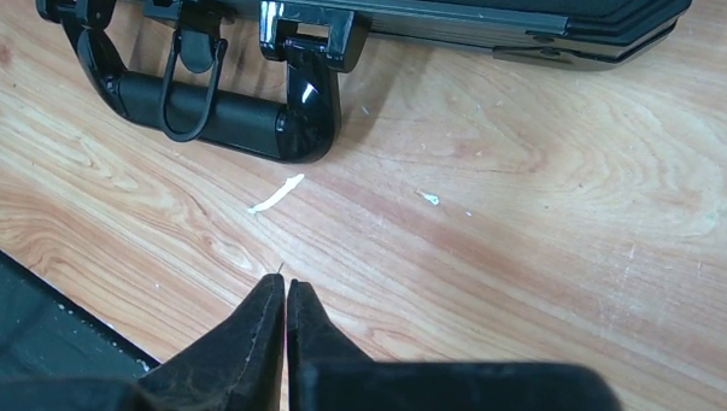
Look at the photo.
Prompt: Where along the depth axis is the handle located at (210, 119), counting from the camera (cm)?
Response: 22.0 centimetres, roughly.

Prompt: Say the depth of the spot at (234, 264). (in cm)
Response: It's about 24.5 centimetres away.

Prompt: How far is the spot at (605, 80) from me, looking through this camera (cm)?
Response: Roughly 19.2 centimetres from the viewpoint.

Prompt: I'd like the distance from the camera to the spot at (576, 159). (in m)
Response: Maybe 0.196 metres.

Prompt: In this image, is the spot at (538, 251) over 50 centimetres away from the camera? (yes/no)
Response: No

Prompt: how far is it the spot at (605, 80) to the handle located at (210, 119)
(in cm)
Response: Just about 15.3 centimetres.

